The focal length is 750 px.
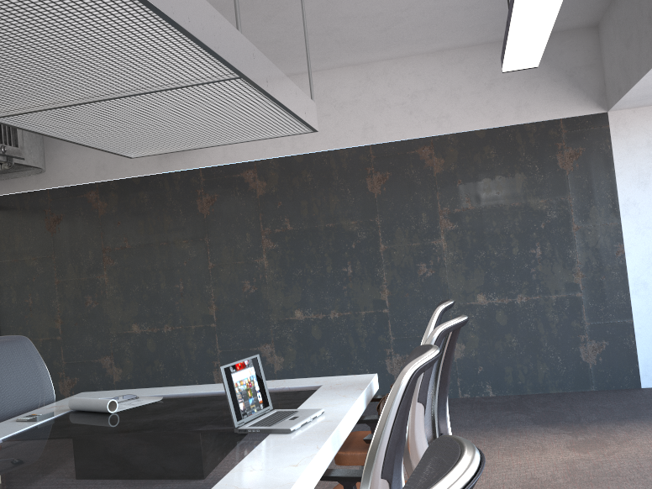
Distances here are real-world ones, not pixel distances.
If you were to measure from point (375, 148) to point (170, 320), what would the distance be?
278cm

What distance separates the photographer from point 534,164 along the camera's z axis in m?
7.13

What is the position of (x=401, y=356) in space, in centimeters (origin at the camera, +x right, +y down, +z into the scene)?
(73, 110, 736)

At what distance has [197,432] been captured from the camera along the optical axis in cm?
320

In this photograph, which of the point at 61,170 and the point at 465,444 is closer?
the point at 465,444

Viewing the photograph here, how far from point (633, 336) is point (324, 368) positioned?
2.89 m

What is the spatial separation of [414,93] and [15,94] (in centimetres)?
472

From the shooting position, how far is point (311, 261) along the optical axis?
7.53m

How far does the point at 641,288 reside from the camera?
6.95 m

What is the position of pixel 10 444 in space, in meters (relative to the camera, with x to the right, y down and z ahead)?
(-1.42, 0.90, 3.31)

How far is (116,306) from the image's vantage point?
26.0 feet

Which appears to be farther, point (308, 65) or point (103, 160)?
point (103, 160)

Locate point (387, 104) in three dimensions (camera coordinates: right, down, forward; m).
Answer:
(0.61, -1.38, 7.39)

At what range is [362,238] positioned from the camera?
7.43 meters

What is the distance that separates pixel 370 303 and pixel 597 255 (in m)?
2.15

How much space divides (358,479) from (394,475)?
0.52 meters

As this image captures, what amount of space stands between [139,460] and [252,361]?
0.75 meters

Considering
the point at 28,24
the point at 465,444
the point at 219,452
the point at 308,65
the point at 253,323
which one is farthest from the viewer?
the point at 253,323

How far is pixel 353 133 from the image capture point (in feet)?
24.5

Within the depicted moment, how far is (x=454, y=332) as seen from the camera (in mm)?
3041

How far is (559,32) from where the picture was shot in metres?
7.10

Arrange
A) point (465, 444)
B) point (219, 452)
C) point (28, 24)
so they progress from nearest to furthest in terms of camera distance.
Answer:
point (465, 444) < point (28, 24) < point (219, 452)

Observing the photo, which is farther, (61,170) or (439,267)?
(61,170)
